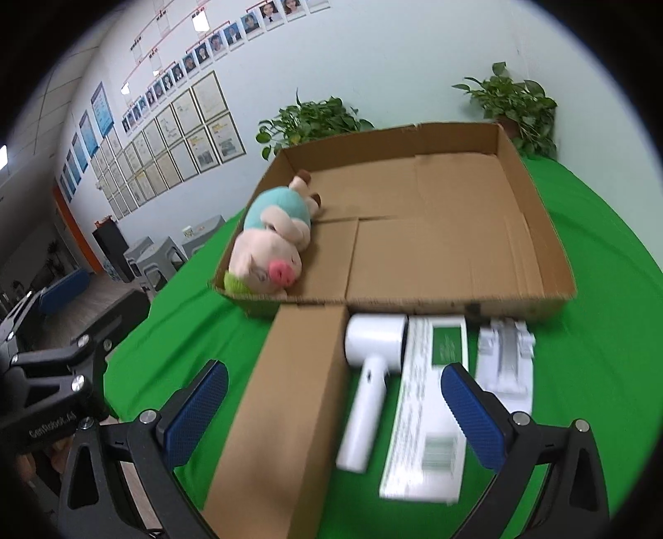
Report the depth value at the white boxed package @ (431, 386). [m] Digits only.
0.201

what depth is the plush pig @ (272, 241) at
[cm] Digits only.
33.1

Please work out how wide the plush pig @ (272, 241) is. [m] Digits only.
0.106

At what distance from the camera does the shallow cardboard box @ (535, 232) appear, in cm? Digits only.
25.9

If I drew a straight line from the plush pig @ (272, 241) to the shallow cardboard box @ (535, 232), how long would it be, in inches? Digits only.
14.3

